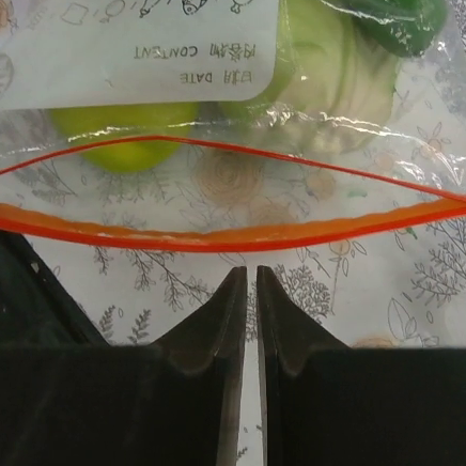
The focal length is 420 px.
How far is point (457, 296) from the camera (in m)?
0.258
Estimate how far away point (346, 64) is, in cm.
17.5
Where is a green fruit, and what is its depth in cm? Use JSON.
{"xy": [84, 125], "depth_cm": 19.4}
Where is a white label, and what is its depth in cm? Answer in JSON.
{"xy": [193, 37], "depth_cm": 16.0}
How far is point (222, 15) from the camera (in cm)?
16.0
